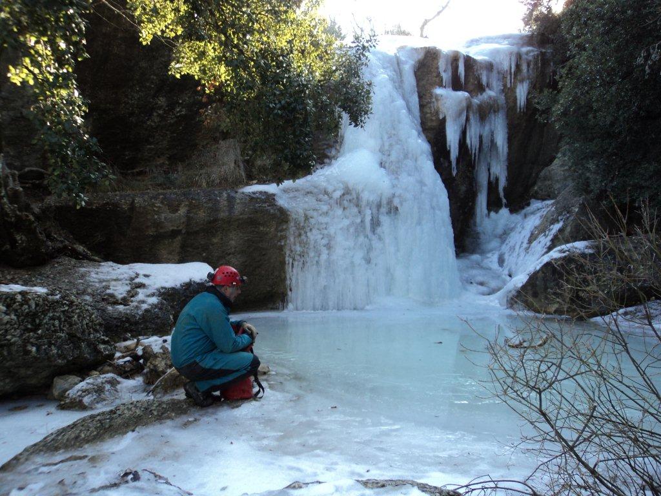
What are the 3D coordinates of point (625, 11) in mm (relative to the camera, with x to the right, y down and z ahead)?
(5057, -4051, 8180)

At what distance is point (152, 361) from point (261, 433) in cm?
158

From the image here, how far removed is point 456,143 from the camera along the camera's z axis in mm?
13305

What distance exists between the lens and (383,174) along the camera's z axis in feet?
37.4

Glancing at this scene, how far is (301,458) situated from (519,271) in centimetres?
1026

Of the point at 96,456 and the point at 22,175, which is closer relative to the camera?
the point at 96,456

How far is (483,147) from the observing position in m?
14.2

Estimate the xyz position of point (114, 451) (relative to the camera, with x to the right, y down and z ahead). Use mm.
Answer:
(-1267, 1191, 2803)

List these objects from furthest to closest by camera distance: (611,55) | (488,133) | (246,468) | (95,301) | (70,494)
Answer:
(488,133)
(611,55)
(95,301)
(246,468)
(70,494)

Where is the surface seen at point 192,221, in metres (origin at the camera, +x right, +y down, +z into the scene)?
(-2.69, -0.51, 9.28)

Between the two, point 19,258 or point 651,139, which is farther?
point 651,139

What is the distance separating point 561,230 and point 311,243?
228 inches

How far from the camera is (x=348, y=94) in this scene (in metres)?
7.15

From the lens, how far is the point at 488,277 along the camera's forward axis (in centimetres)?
1243

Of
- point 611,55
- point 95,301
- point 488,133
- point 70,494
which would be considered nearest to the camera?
point 70,494

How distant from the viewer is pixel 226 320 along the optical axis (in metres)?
3.54

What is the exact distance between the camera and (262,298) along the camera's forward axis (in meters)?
9.87

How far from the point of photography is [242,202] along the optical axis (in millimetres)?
9625

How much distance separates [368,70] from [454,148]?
3.18m

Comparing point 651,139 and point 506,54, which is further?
point 506,54

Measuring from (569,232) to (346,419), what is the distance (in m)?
8.83

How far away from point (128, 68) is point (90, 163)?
23.0 feet

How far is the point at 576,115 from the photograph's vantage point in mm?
10086
